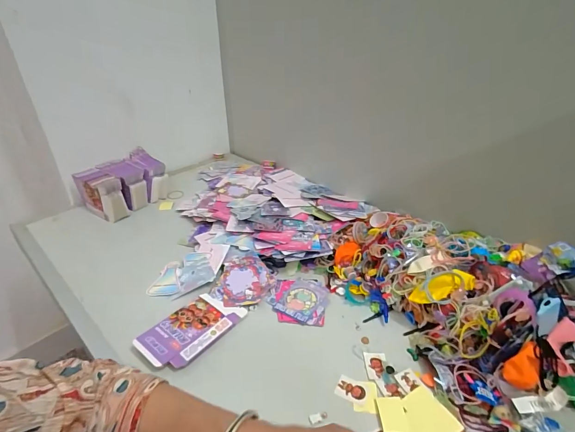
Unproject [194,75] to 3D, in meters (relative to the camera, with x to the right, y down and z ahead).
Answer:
(-0.249, -0.376, 0.892)

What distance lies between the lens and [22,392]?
0.24 metres

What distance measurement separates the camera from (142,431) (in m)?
0.28

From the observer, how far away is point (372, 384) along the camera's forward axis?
43.5 centimetres

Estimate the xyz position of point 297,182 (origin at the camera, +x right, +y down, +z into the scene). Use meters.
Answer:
(0.027, -0.092, 0.909)

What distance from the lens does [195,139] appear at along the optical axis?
113.3 centimetres

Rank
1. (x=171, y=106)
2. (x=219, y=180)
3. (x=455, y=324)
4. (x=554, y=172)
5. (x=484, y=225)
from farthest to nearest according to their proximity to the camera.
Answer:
(x=171, y=106), (x=219, y=180), (x=484, y=225), (x=554, y=172), (x=455, y=324)

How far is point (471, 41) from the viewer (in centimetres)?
44.1

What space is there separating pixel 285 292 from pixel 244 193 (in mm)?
350

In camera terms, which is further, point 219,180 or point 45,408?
point 219,180

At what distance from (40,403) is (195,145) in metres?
0.99

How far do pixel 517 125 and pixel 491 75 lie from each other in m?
0.12

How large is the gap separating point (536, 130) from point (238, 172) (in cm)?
70.5

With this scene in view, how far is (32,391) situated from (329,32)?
57.0 centimetres

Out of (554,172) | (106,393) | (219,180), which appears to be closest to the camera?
(106,393)

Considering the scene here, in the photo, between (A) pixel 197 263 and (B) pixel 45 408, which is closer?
(B) pixel 45 408

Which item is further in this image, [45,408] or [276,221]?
[276,221]

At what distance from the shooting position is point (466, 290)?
481mm

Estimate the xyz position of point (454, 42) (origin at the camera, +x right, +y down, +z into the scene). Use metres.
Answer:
(0.224, -0.232, 0.444)

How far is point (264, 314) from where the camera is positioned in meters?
0.54

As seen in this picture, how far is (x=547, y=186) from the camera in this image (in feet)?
2.00

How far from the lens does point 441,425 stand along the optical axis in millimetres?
381

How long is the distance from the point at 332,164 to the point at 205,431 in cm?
77.5
